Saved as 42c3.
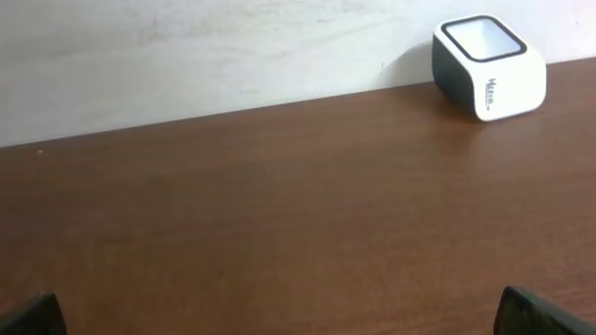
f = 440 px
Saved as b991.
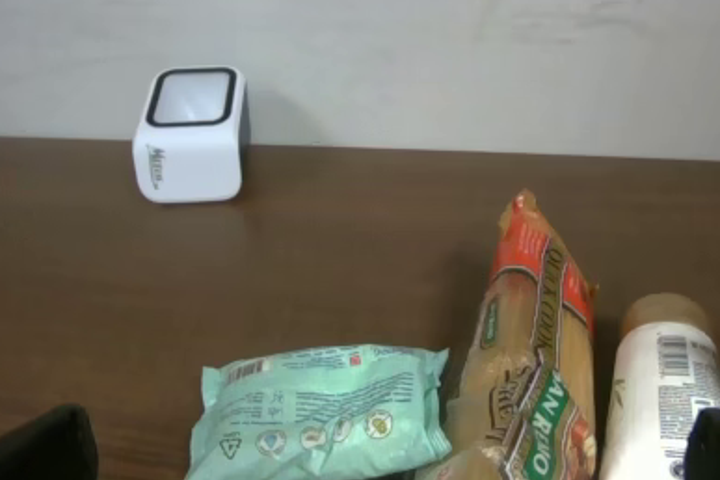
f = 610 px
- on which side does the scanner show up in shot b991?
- Left.
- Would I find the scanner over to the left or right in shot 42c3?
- Right.
